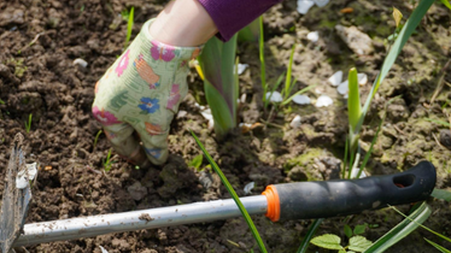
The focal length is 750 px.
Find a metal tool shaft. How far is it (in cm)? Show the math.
Location: (136, 219)
Endpoints: (13, 243), (267, 203)
Size in the image = sqrt((267 - 13)^2 + (243 - 203)^2) = 257 px
Actual size ≈ 19.7 cm
Distance = focal length * actual size / size in the image = 750 * 19.7 / 257 = 57.5 cm
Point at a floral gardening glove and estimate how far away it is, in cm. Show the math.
Location: (142, 96)
Endpoints: (126, 158), (153, 19)
Size in the image = sqrt((153 - 126)^2 + (158 - 19)^2) = 142 px
Actual size ≈ 11.7 cm
Distance = focal length * actual size / size in the image = 750 * 11.7 / 142 = 61.8 cm
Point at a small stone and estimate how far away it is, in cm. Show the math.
Location: (355, 40)
Endpoints: (335, 25), (372, 52)
Size in the image = sqrt((372 - 335)^2 + (52 - 25)^2) = 46 px
Actual size ≈ 4.5 cm
Distance = focal length * actual size / size in the image = 750 * 4.5 / 46 = 73.4 cm
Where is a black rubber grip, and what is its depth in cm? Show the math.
Location: (355, 194)
Endpoints: (280, 205), (435, 180)
Size in the image = sqrt((435 - 280)^2 + (205 - 180)^2) = 157 px
Actual size ≈ 12.6 cm
Distance = focal length * actual size / size in the image = 750 * 12.6 / 157 = 60.2 cm
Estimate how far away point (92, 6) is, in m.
0.772
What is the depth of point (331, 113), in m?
0.718
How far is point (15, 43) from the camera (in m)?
0.725
